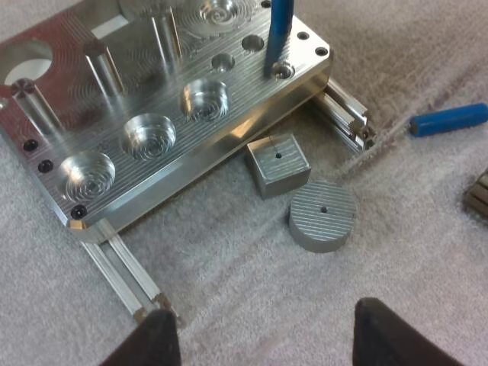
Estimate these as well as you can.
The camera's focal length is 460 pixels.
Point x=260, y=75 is 57 millimetres above the table.
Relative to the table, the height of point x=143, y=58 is 58 millimetres.
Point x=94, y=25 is 40 millimetres above the table.
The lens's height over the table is 344 millimetres.
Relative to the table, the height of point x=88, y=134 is 57 millimetres.
